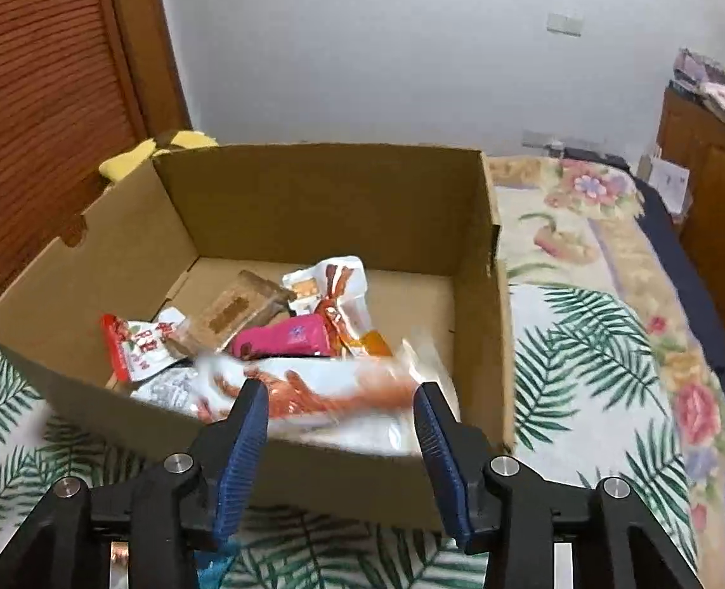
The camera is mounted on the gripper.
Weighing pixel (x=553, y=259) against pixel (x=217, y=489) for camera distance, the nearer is pixel (x=217, y=489).
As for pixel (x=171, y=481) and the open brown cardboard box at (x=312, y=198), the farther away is the open brown cardboard box at (x=312, y=198).
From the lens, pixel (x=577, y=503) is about 67 mm away.
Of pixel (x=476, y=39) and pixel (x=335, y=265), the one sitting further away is pixel (x=476, y=39).
